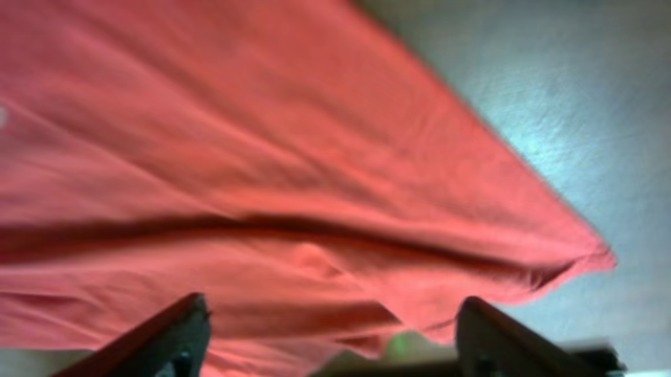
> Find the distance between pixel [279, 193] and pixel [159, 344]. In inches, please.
Somewhere around 6.0in.
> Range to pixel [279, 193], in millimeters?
Maybe 219mm.
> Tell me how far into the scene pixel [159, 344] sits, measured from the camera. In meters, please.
About 0.069m from the camera.
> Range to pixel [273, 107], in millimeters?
I'd estimate 185mm.
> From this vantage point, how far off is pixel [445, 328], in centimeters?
Roughly 29.4cm from the viewpoint.
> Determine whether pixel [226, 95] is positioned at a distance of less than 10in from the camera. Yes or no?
Yes
